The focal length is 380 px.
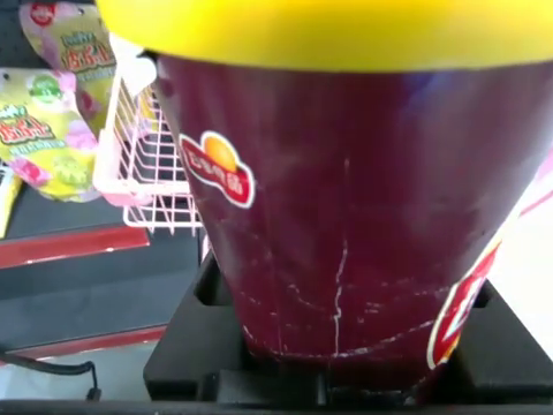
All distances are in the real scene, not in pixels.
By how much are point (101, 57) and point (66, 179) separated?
0.188 metres

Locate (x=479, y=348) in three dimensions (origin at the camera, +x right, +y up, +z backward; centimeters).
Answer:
(4.0, -2.8, -7.2)

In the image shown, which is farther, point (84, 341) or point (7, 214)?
point (84, 341)

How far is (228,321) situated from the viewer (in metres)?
0.082

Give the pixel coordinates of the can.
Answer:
(357, 231)

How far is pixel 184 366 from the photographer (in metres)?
0.073

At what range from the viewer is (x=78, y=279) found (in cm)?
93.8

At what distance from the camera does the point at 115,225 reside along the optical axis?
58.7 centimetres

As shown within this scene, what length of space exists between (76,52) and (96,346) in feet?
2.190

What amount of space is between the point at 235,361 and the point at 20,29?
0.718 meters

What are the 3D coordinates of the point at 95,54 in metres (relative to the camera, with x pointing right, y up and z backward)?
(-0.267, 0.226, -0.572)

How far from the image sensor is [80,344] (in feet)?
2.928

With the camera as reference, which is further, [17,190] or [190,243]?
[190,243]

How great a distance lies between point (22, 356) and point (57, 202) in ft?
1.621

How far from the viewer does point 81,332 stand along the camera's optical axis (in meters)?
0.884

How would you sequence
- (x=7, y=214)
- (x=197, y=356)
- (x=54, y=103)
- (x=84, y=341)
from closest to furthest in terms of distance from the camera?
(x=197, y=356) < (x=54, y=103) < (x=7, y=214) < (x=84, y=341)

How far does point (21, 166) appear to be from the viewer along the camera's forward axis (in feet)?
1.805

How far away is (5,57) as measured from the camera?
0.635 meters
